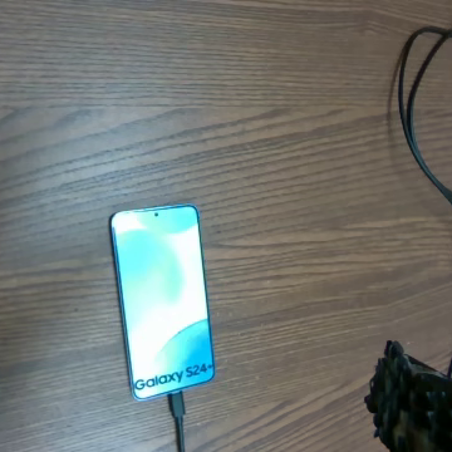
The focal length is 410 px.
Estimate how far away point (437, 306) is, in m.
0.472
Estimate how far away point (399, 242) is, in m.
0.448
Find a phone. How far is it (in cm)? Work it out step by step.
Position in the image: (155, 232)
Edges: (153, 207), (175, 391)
Span in pixels = √((175 − 153)² + (391 − 207)²) = 185 px
Real span ≈ 15.7 cm
Distance = focal length × real span ÷ span in pixels = 410 × 15.7 ÷ 185 = 34.8 cm
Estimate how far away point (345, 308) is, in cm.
42.3
